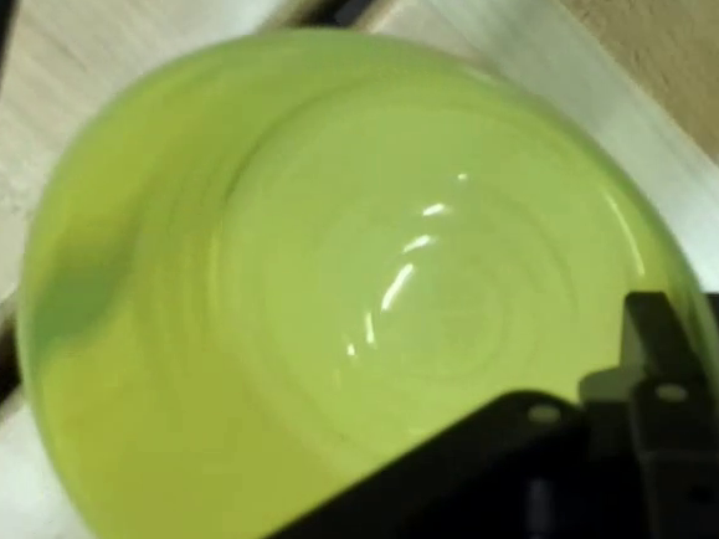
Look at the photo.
Q1. Taking 30 cm as the threshold, is the point at x=573, y=13 beyond it from the camera?
A1. nope

Q2. What's the range from the camera to the point at x=710, y=456 in centimetres?
A2. 10.0

Q3. Of the point at x=45, y=152 and the point at x=666, y=429, which sits deeper in the scene?
A3. point at x=45, y=152

Q4. Of the point at x=692, y=347 and the point at x=24, y=179, which lies nearer to the camera?
A4. point at x=692, y=347

Q5. Compute the depth of the point at x=26, y=478 in camera coordinates. (Unit: centimetres)
A5. 35.7

